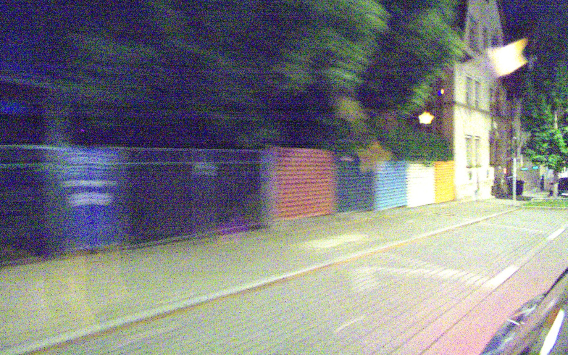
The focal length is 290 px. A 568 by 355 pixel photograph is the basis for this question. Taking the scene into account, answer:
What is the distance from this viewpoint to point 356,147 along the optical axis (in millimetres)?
8795

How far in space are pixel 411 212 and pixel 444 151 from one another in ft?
14.4

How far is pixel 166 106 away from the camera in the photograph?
6.19 meters

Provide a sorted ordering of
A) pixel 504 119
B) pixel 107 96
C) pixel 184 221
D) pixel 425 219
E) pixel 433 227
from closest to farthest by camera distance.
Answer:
1. pixel 107 96
2. pixel 184 221
3. pixel 433 227
4. pixel 425 219
5. pixel 504 119

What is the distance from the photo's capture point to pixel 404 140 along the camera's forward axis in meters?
10.8

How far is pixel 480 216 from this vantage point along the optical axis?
9.91m

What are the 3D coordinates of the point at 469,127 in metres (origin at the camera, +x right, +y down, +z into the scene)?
(9.70, -2.30, 15.02)

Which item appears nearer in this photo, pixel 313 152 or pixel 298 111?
pixel 313 152

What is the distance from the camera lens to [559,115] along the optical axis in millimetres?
15017

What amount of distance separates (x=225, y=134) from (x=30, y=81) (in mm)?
5183

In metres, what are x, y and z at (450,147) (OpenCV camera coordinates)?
(7.88, -1.17, 13.60)

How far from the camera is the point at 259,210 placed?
27.2 feet

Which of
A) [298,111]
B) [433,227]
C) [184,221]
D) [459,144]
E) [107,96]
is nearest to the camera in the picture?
[107,96]

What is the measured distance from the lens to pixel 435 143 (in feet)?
40.9

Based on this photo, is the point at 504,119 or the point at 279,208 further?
the point at 504,119

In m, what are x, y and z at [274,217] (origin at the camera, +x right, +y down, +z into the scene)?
(-0.13, 1.03, 7.19)

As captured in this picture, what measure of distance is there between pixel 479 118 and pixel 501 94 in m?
4.88

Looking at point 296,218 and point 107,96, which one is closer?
point 107,96

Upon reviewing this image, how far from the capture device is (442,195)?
13140 mm

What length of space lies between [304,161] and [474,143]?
1141 cm

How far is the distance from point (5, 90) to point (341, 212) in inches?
398

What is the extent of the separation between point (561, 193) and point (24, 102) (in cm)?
2357

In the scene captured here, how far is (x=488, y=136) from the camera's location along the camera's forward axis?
55.8ft
